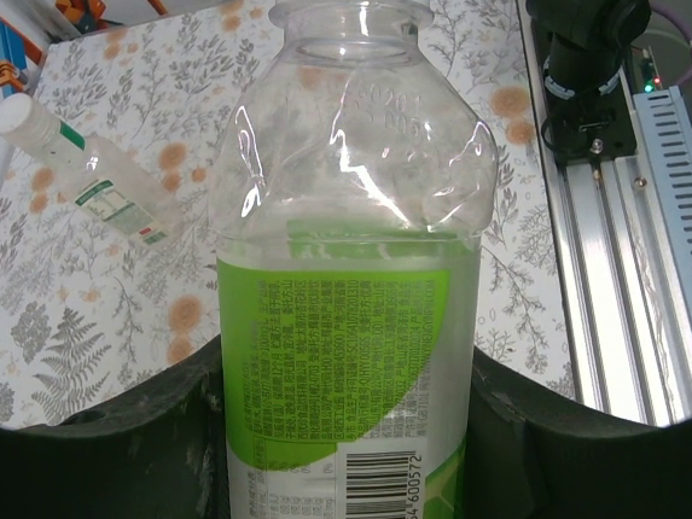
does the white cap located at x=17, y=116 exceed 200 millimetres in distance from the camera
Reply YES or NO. YES
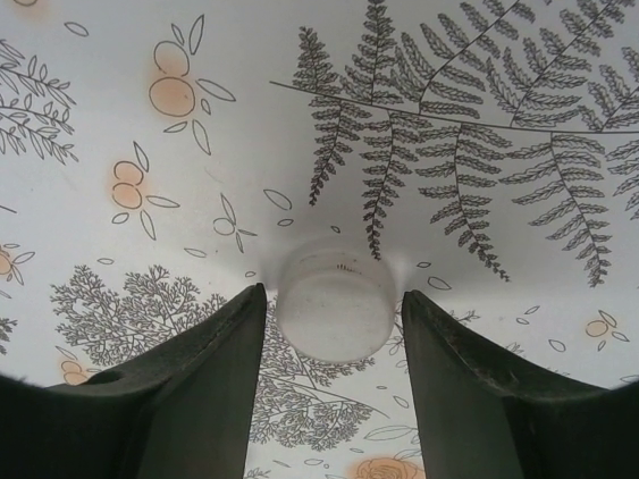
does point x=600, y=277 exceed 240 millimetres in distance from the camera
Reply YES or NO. NO
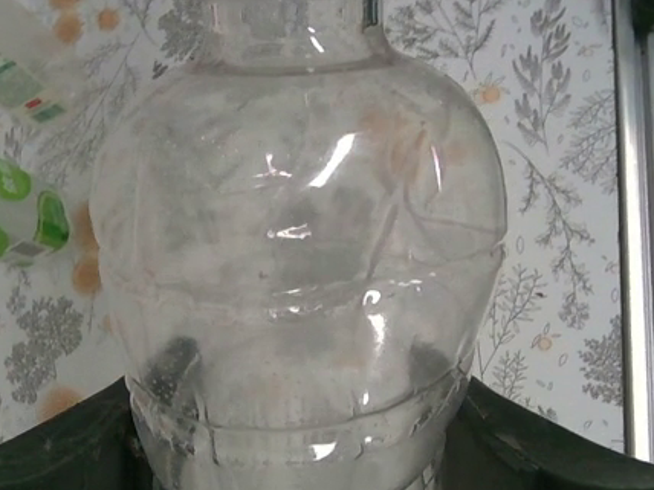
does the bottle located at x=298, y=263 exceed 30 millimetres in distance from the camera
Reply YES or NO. YES
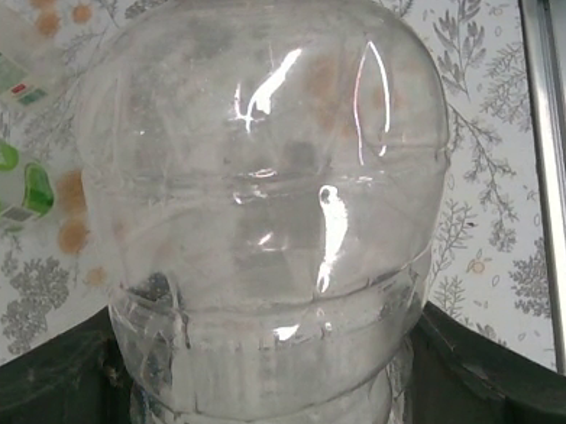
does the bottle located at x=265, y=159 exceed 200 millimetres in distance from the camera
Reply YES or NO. NO
